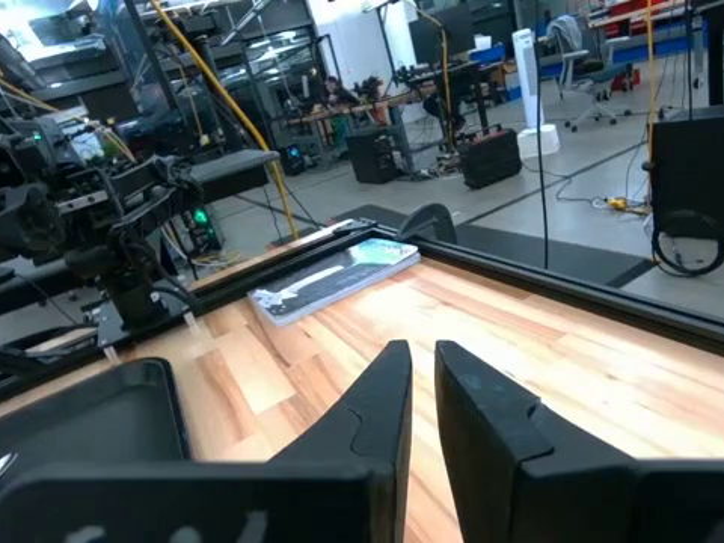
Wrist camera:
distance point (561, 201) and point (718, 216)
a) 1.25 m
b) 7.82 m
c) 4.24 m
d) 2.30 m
a
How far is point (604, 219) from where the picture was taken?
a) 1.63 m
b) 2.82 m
b
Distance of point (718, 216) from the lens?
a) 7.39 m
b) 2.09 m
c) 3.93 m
b
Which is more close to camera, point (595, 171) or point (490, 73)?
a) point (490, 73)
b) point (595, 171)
b
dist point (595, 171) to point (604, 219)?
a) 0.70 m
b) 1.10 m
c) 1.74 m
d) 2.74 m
b
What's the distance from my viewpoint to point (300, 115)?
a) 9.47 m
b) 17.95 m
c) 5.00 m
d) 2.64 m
c
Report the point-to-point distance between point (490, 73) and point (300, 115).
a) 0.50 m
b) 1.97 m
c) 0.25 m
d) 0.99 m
b
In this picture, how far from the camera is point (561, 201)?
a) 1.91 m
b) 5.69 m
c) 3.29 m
c
